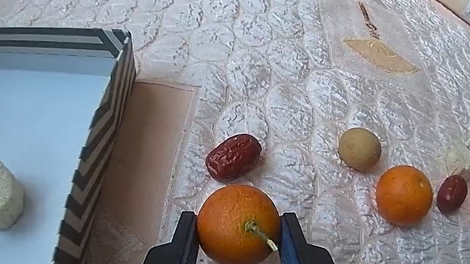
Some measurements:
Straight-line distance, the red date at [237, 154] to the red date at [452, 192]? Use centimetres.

13.9

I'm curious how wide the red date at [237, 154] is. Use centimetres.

1.8

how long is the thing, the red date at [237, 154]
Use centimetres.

2.9

